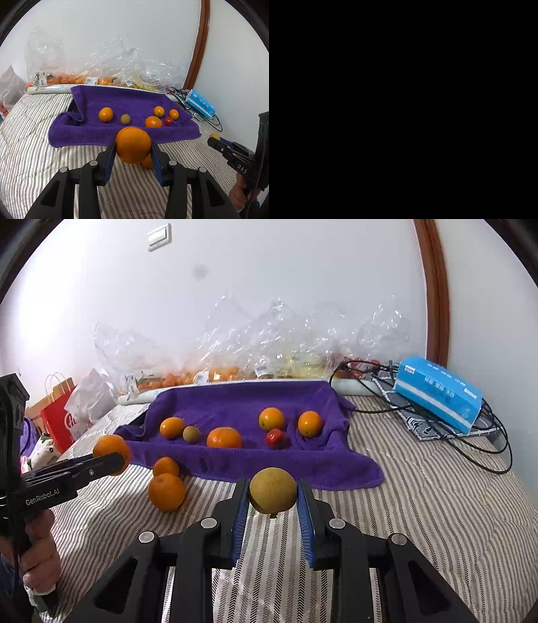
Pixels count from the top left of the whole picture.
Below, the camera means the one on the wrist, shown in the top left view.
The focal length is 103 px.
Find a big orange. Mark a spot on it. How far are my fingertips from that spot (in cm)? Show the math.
Where the fingertips would meet: at (132, 144), depth ~ 13.1 cm
Big orange: at (134, 145), depth ~ 10.3 cm
Ahead = object depth - fingertip depth = 10.3 - 13.1 = -2.8 cm
Right of the fingertips ~ 0.1 cm
Down from the fingertips ~ -0.6 cm
Distance = sqrt(ahead**2 + right**2 + down**2) = sqrt((-2.8)**2 + 0.1**2 + (-0.6)**2) = 2.9 cm
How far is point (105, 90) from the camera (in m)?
0.33
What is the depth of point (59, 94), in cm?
29.8
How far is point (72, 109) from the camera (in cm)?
20.0
